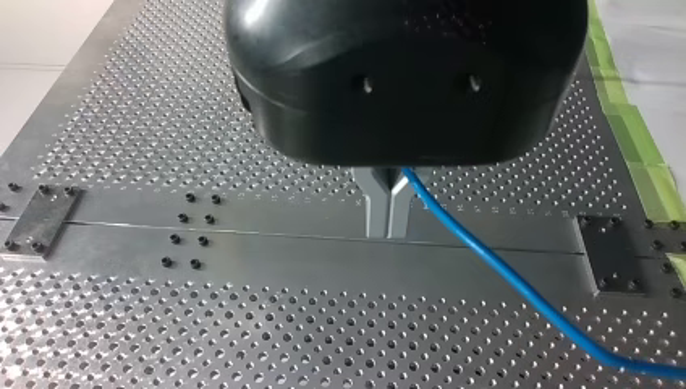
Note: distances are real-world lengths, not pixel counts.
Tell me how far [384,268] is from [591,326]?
209mm

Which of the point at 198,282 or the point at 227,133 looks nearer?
the point at 198,282

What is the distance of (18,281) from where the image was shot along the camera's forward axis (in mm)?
504

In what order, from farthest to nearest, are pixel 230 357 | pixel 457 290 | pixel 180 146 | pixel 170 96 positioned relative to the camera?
pixel 170 96, pixel 180 146, pixel 457 290, pixel 230 357

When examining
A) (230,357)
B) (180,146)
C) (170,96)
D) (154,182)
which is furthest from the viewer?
(170,96)

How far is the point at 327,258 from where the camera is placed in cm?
52.7

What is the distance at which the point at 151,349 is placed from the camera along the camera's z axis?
1.510 ft

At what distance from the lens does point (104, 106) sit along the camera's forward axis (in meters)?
0.684

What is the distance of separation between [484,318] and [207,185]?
0.349m

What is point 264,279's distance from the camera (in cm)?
50.9

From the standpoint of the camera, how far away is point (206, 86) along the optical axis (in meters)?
0.713

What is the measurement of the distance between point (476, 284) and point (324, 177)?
0.221m

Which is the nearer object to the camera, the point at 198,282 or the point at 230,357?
the point at 230,357

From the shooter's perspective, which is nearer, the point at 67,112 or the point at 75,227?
the point at 75,227

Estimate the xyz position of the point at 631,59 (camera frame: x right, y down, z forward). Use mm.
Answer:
(447, -238, 779)

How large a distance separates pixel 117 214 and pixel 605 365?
0.530m

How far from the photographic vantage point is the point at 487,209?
1.886 feet

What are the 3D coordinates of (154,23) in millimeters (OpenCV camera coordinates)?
(-322, -309, 819)

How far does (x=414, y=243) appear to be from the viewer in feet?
1.777

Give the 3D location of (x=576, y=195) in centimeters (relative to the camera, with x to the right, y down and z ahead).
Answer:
(27.3, -1.7, 59.0)

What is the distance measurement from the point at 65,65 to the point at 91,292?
1.407 feet

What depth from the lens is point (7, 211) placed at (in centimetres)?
56.1

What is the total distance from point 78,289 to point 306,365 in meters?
0.248
